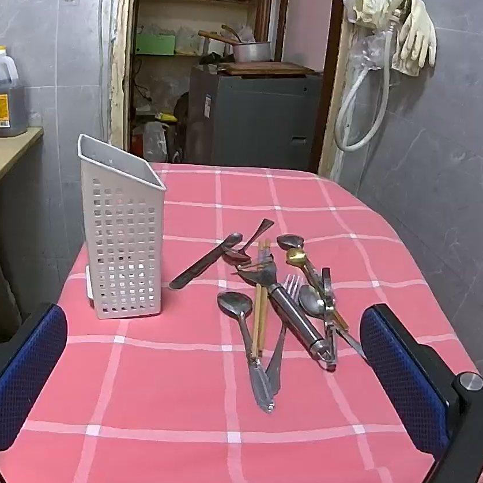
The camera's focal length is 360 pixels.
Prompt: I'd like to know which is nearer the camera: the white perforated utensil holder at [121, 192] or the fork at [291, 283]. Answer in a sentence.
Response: The white perforated utensil holder at [121, 192] and the fork at [291, 283] differ in depth, and the closer of them is the white perforated utensil holder.

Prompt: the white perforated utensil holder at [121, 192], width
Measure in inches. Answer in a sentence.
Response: Measured across, the white perforated utensil holder at [121, 192] comes to 2.8 inches.

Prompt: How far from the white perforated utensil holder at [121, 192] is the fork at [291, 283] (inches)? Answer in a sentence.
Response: Taking depth into account, the fork at [291, 283] and the white perforated utensil holder at [121, 192] are 9.5 inches apart.

